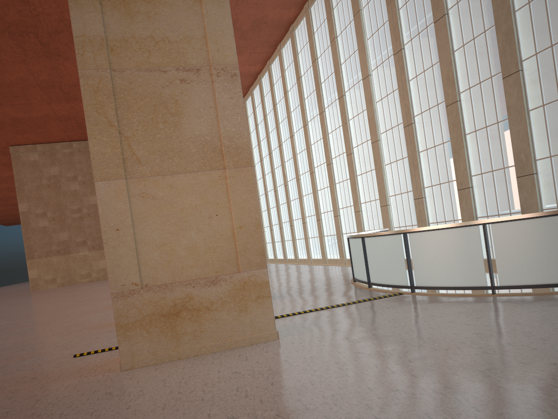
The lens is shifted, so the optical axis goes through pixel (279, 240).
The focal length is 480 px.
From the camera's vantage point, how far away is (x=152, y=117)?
9.23 m

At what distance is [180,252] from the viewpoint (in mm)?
9281

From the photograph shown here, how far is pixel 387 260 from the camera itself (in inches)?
553

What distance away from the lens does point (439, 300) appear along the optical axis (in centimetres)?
1147

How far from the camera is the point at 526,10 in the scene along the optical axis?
621 inches

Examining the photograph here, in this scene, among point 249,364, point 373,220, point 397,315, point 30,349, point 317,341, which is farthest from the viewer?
point 373,220

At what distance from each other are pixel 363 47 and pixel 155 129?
64.9 ft

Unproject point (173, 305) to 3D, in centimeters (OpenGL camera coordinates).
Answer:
(-202, -123, -918)

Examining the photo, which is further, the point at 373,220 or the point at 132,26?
the point at 373,220

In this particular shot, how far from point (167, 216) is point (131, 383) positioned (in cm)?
311

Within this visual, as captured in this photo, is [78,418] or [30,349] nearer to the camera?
[78,418]

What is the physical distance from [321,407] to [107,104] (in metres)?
6.71

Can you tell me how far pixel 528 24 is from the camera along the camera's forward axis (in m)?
15.8

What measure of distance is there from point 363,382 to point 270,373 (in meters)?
1.61

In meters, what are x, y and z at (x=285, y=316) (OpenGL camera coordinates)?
(0.17, -1.92, -12.34)

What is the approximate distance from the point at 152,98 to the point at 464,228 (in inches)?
301

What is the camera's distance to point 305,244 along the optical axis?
1539 inches

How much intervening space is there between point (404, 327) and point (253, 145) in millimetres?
43709

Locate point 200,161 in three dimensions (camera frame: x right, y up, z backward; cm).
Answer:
(-154, 155, -945)

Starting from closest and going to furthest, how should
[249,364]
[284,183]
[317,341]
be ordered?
[249,364] < [317,341] < [284,183]

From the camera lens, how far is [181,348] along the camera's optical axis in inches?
362

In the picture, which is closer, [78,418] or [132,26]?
[78,418]

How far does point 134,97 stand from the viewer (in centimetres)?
915
